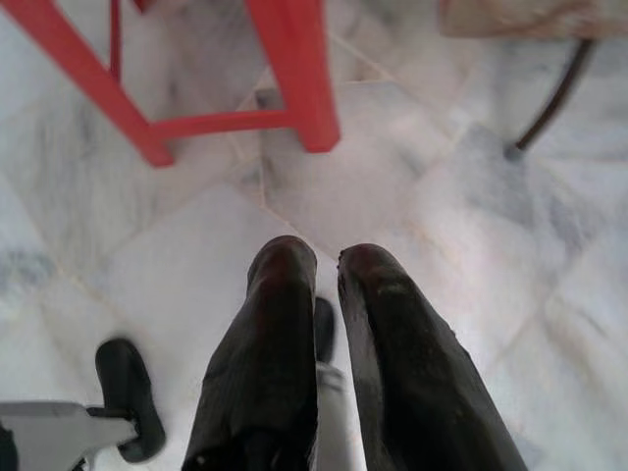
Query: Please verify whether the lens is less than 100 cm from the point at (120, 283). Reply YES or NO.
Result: YES
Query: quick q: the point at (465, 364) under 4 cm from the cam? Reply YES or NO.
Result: NO
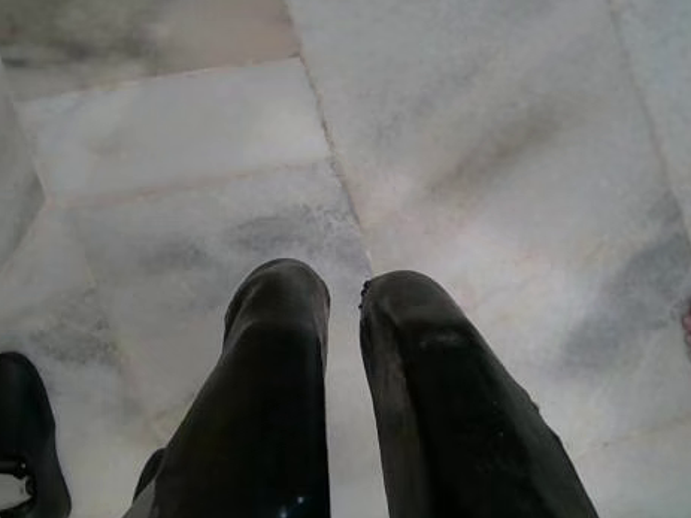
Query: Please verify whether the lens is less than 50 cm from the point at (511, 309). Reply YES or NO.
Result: NO
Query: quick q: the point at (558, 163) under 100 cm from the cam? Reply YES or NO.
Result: YES
